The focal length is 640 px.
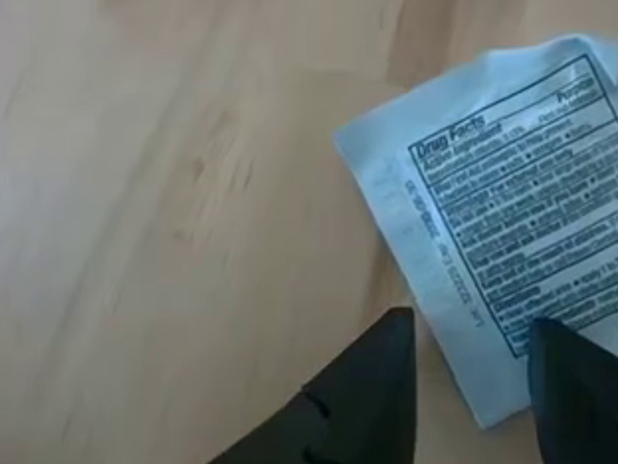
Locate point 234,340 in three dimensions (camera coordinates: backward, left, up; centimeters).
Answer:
(-11.9, 1.3, -1.9)

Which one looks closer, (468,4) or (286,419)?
(286,419)

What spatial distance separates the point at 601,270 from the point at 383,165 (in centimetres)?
4.2

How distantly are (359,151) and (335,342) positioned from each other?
0.03 m

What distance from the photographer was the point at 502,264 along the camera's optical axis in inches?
4.20

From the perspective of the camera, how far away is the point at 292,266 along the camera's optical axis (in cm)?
11.9

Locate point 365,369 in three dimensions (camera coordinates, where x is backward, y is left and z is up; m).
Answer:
(-0.084, -0.008, -0.018)

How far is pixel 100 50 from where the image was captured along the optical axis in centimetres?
13.8

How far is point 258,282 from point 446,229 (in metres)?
0.04

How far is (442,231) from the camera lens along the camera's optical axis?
0.362ft

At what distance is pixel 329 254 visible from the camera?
0.386ft

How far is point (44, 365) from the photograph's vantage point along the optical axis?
0.418 feet

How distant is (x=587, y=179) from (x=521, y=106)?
17 millimetres

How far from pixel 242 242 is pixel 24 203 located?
0.04m

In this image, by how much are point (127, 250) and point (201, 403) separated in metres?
0.03

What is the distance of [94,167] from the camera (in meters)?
0.13

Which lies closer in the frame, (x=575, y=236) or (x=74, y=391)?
(x=575, y=236)

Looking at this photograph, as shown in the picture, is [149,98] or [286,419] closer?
[286,419]

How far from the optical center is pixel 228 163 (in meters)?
0.13

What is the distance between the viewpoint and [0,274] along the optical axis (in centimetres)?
13.3

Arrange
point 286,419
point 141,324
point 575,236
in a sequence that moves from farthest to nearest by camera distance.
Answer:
point 141,324, point 575,236, point 286,419

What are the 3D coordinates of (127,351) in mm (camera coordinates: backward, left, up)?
(-124, 32, -22)

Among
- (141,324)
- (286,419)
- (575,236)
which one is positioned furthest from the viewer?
(141,324)
